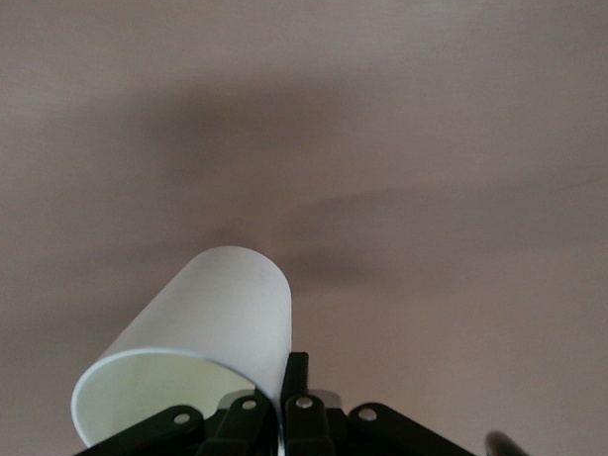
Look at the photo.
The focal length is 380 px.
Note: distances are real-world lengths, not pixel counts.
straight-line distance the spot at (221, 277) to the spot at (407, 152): 5.1 inches.
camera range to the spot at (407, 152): 8.7 inches.
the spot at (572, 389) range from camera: 11.2 inches.
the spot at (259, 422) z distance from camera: 4.2 inches.
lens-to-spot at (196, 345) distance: 4.4 inches.
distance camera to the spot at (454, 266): 9.7 inches.
